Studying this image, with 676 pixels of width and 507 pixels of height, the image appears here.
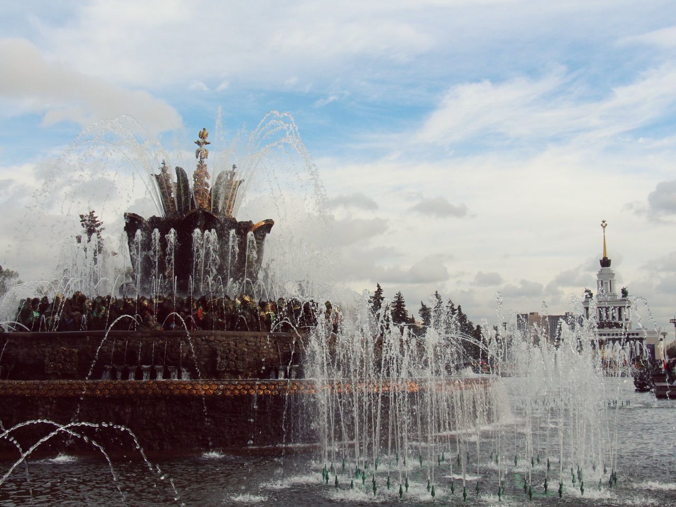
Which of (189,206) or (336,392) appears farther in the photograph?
(189,206)

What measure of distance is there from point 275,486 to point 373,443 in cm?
398

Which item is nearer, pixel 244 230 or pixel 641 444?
pixel 641 444

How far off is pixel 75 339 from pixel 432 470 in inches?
321

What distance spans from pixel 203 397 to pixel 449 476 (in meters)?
4.67

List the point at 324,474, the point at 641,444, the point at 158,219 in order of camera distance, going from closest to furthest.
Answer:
the point at 324,474, the point at 641,444, the point at 158,219

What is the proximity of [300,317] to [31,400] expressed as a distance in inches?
282

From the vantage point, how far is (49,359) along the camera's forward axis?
562 inches

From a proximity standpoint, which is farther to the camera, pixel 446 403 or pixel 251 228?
pixel 251 228

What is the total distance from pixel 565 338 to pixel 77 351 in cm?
1024

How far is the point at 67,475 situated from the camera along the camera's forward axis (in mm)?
10211

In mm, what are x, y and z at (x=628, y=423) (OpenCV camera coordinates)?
(8040, 4710, 18766)

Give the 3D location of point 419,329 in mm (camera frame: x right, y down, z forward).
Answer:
(7497, 7012, 62344)

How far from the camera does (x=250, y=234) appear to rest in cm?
2091

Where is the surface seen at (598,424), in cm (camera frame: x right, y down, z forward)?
(462, 303, 1202)

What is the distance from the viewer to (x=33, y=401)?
12219mm

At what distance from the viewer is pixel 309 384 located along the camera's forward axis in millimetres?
12883

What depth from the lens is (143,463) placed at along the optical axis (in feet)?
36.7

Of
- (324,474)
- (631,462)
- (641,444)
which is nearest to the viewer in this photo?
(324,474)

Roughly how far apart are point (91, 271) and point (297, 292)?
24.5 feet

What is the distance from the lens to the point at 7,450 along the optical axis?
11.9 m

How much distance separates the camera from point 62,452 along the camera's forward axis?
39.3ft

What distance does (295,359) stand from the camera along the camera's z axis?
1526 cm
